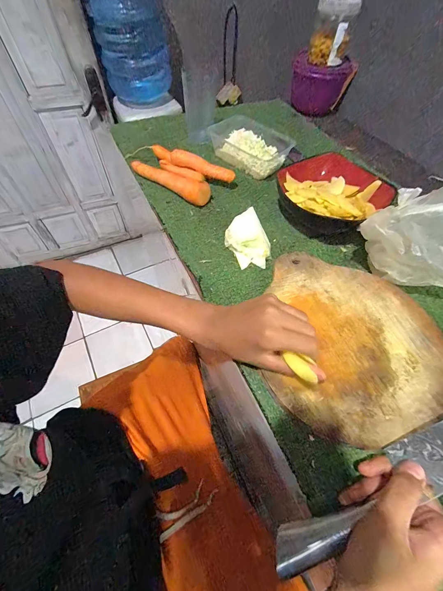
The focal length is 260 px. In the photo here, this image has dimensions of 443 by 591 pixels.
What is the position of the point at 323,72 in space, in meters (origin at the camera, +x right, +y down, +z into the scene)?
(0.242, -0.529, 0.630)

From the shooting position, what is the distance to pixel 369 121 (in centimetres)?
66.7

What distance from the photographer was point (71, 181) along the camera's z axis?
1.391 meters

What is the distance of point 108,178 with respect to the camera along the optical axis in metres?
1.430

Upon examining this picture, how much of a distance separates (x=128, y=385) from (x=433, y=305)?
54.0 centimetres

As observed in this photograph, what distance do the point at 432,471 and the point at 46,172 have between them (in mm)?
1712

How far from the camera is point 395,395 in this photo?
0.292 metres

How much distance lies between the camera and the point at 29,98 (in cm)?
104.9

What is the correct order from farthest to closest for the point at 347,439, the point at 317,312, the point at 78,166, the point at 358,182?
the point at 78,166
the point at 358,182
the point at 317,312
the point at 347,439

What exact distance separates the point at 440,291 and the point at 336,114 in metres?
0.553

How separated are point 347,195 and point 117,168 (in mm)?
1300

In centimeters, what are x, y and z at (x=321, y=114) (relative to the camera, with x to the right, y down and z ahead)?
(26.5, -47.8, 70.2)

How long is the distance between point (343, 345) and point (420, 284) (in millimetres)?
152

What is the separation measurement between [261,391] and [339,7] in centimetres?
78.1

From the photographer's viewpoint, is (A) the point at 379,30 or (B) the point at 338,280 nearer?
(B) the point at 338,280

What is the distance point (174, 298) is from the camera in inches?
13.46

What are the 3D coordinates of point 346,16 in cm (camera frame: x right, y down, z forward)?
(26.3, -58.6, 55.6)

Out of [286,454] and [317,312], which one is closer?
[286,454]

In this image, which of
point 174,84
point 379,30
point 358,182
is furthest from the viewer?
point 174,84

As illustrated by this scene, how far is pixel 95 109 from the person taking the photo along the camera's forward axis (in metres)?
1.127

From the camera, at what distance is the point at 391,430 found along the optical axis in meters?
0.272

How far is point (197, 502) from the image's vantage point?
0.431 metres

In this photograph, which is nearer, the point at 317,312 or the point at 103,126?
the point at 317,312
